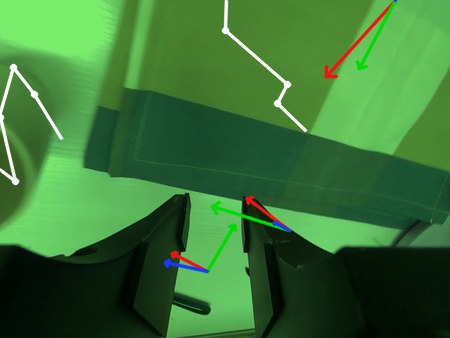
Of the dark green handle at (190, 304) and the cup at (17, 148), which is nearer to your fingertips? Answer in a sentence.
Of the dark green handle at (190, 304) and the cup at (17, 148), the one closer to the gripper's fingertips is the cup.
